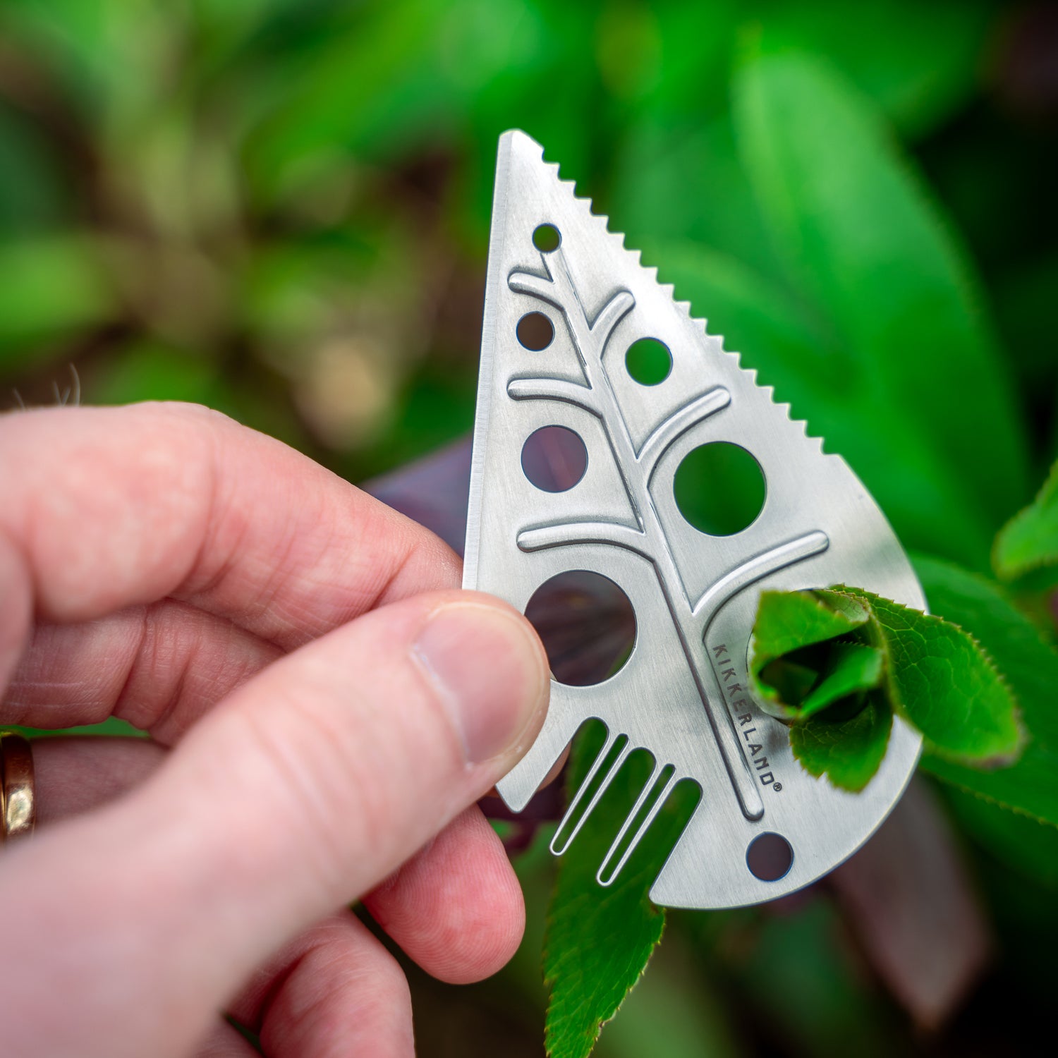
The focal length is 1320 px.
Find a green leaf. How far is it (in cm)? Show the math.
Position in the image: (882, 270)
Edges: (764, 58), (1009, 507)
Size in the image = √((1009 − 764)² + (507 − 58)²) = 511 px
Actual size ≈ 7.3 cm
Depth = focal length × actual size / size in the image = 1320 × 7.3 / 511 = 18.9 cm
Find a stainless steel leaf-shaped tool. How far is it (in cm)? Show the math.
Position in the image: (659, 549)
Edges: (516, 131), (781, 893)
Size in the image = √((781 − 516)² + (893 − 131)²) = 807 px
Actual size ≈ 9.4 cm
Depth = focal length × actual size / size in the image = 1320 × 9.4 / 807 = 15.4 cm
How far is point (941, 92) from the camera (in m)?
0.22
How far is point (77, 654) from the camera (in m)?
0.16
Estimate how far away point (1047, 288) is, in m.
0.23
